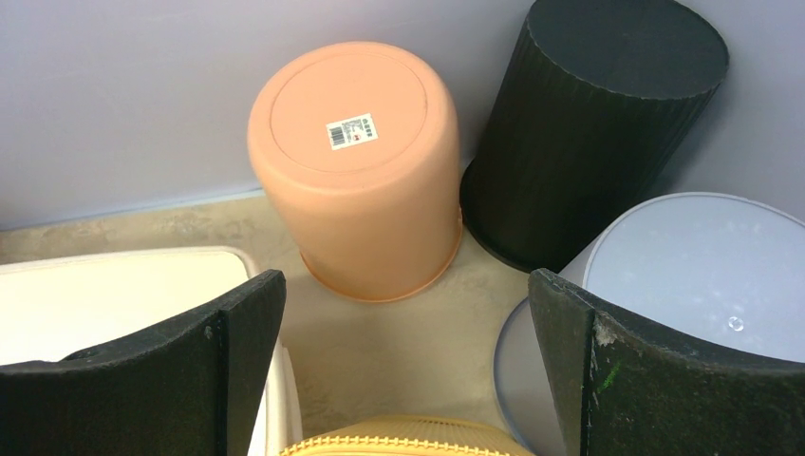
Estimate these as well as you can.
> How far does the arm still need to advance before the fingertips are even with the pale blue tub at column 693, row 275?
approximately 6.6 centimeters
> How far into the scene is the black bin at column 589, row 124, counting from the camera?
approximately 36.1 centimeters
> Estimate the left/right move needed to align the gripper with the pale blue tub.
right 19.1 centimeters
